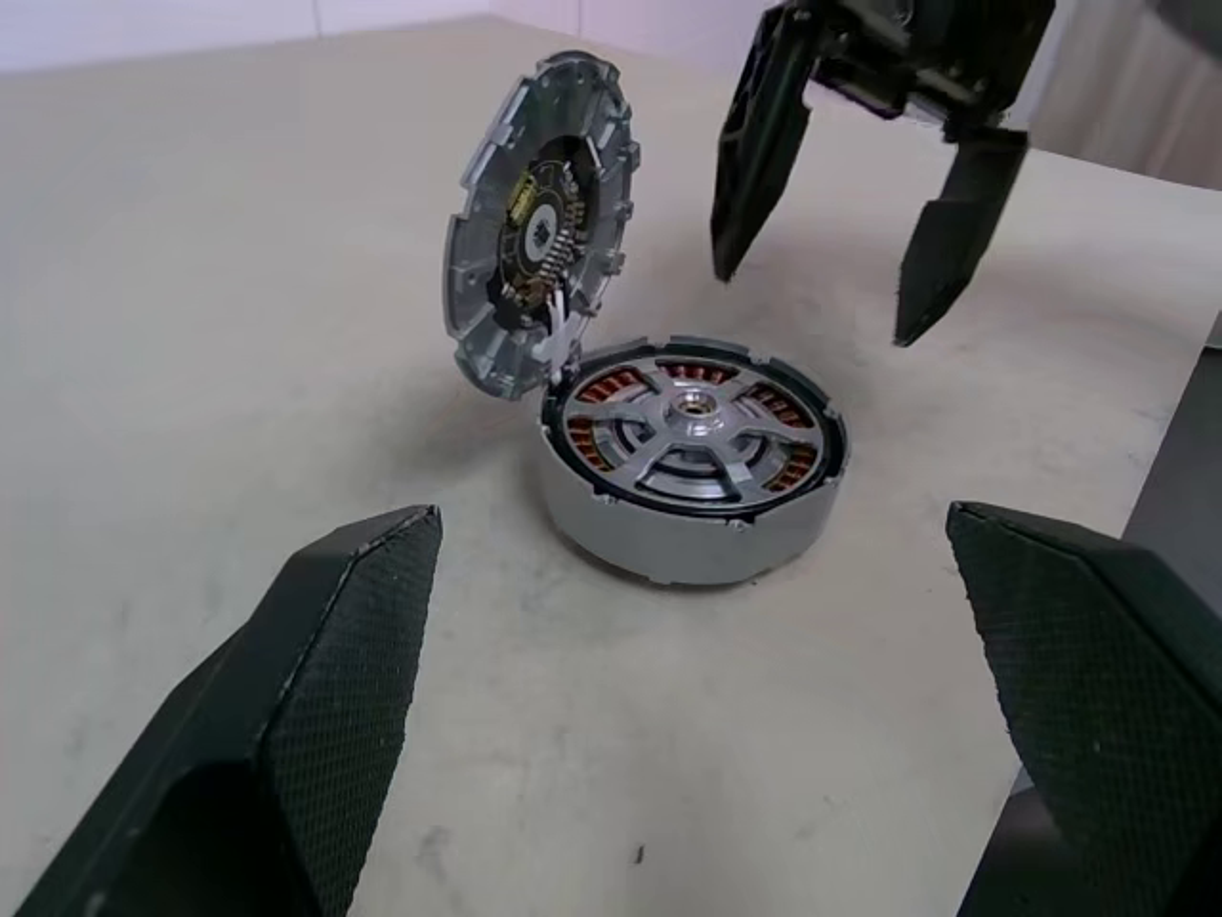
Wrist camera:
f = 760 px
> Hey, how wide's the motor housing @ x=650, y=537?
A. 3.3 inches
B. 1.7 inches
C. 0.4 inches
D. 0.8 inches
A
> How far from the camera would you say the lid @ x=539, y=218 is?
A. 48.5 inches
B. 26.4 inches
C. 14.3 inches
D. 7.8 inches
D
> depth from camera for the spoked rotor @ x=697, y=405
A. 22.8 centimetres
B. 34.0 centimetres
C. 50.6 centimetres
A
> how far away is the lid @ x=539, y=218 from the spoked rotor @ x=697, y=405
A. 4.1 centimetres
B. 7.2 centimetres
B
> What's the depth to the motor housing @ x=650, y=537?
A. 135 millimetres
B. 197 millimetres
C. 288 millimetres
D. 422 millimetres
B
